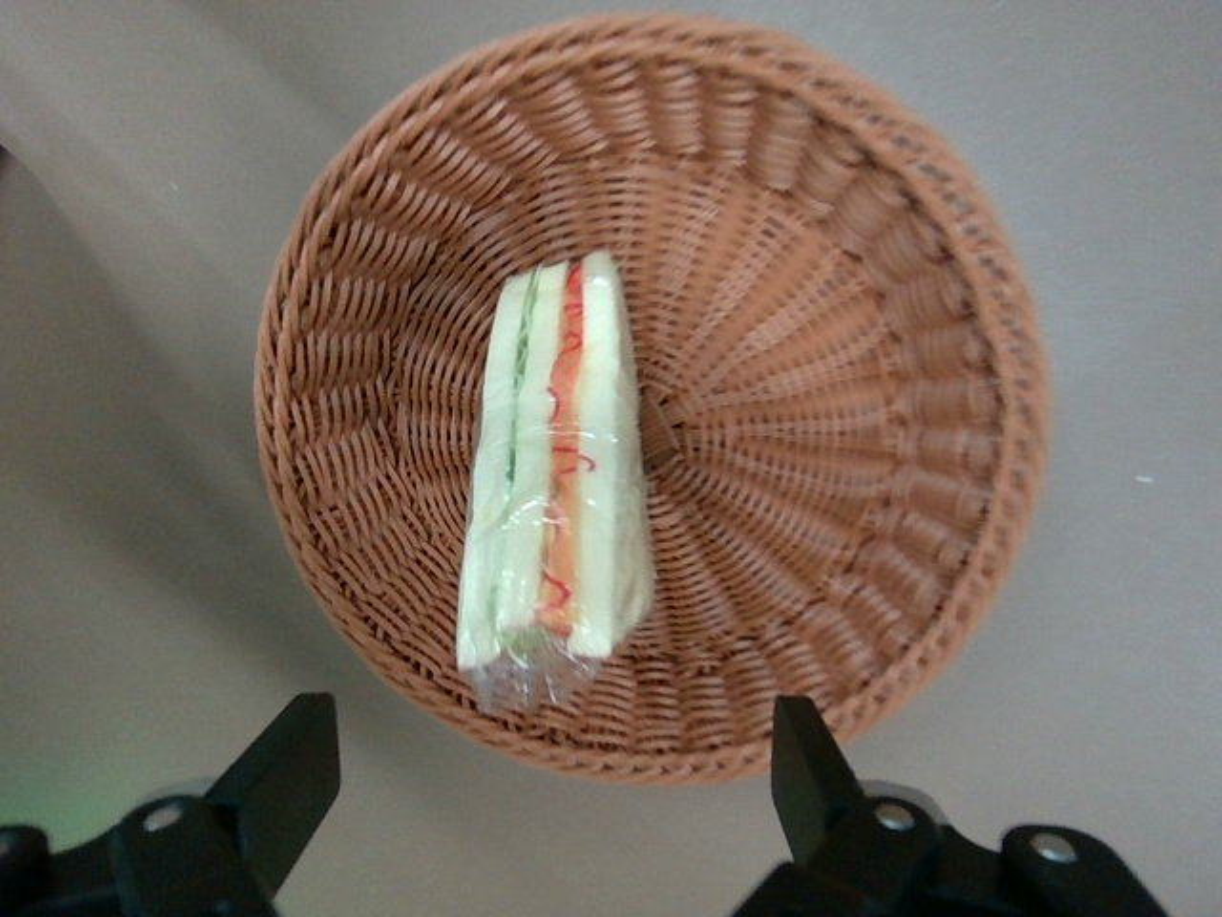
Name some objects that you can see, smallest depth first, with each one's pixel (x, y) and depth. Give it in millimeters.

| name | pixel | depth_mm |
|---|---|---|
| wrapped sandwich | [556, 570] | 226 |
| brown wicker basket | [842, 373] | 294 |

